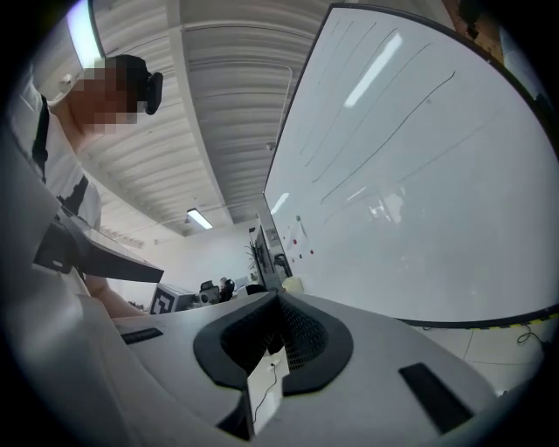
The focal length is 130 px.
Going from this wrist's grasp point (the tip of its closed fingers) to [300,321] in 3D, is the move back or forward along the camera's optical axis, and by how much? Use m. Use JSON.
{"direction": "back", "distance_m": 0.032}

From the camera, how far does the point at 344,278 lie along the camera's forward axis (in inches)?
19.95

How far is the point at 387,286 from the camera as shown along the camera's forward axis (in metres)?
0.322

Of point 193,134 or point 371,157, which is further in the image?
point 193,134

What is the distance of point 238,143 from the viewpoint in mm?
1940

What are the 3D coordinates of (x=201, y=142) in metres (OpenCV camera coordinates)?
(-1.125, -1.172, 1.547)

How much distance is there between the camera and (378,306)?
13.90 inches

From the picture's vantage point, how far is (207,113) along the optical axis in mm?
1268

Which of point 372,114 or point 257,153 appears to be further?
point 257,153

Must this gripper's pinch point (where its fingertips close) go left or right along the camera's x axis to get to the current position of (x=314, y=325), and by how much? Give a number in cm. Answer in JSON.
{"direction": "right", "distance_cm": 2.7}

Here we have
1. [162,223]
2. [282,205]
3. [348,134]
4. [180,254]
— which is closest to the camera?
[348,134]

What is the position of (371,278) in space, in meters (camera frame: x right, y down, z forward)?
(0.313, 0.184, 0.378)

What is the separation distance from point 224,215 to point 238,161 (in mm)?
2078

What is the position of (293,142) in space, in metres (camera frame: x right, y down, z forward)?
(0.072, -0.421, 0.613)

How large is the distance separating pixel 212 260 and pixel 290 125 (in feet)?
14.006

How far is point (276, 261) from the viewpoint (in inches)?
96.71

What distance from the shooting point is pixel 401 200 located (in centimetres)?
25.4

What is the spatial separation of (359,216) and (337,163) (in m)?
0.195

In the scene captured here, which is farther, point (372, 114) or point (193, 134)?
point (193, 134)

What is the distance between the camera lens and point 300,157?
0.596 meters

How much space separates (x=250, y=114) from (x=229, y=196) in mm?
2128

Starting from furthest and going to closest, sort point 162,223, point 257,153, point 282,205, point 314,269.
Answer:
point 162,223
point 257,153
point 282,205
point 314,269

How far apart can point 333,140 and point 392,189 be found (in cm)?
26.0

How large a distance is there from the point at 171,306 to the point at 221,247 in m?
4.351

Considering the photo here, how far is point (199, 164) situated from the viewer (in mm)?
2025

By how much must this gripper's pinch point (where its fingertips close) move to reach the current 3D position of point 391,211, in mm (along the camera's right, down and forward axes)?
(301, -86, 178)

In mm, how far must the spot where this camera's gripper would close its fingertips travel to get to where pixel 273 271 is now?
1869
